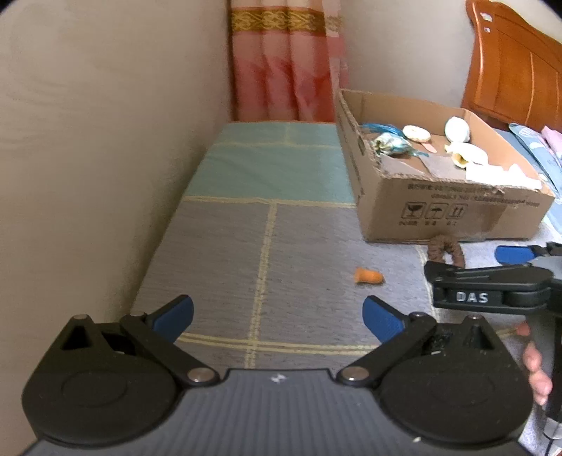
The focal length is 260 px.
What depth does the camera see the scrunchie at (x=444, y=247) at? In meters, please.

Around 0.218 meters

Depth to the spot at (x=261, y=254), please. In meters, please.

Around 0.229 meters

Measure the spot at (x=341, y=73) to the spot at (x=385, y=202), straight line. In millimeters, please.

Around 691 millimeters

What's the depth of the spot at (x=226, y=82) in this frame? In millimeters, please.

Around 538 millimeters

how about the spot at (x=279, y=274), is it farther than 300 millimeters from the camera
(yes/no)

No

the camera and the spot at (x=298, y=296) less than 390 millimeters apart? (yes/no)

Yes

